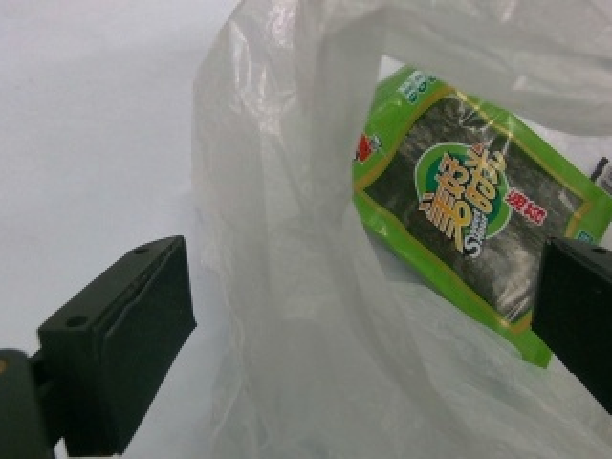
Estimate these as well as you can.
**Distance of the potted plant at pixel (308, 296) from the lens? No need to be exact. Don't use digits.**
No potted plant in this image.

**Estimate the camera's range to the packet at pixel (469, 205). No need to be exact. Don't use digits.**
Nineteen centimetres.

